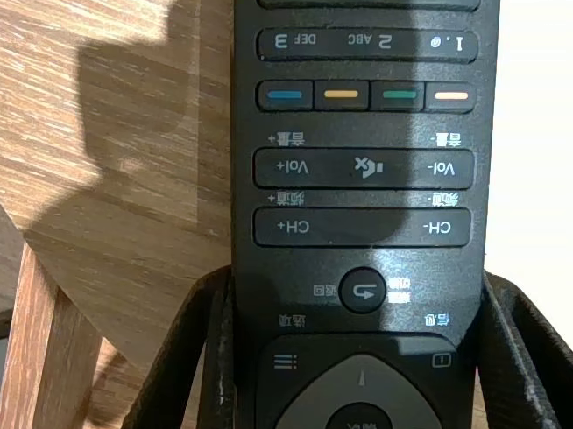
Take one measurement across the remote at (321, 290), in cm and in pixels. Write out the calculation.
Real span ≈ 4.2 cm
Endpoints: (234, 290), (480, 291)
Apparent span = √((480 - 234)² + (291 - 290)²) = 246 px
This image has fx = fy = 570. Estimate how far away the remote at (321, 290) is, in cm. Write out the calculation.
Distance = focal length · real span / apparent span = 570 · 4.2 / 246 = 9.7 cm
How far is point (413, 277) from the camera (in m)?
0.096
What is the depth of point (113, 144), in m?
0.143
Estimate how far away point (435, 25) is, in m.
0.089
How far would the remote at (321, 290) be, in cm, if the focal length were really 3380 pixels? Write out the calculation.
Distance = focal length · real span / apparent span = 3380 · 4.2 / 246 = 57.7 cm
